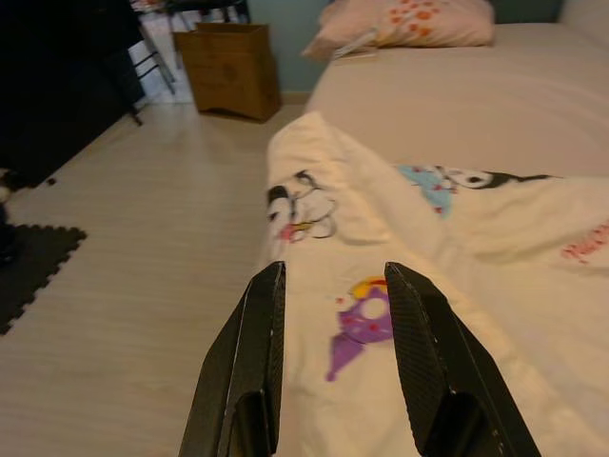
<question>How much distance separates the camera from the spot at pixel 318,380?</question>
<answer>40.5 cm</answer>
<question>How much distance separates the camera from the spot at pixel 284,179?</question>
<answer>61.4 cm</answer>
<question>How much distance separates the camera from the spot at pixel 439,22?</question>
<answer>125.4 cm</answer>
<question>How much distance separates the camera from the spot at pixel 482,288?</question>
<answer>49.5 cm</answer>
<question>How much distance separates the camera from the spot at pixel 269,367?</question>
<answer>7.4 cm</answer>
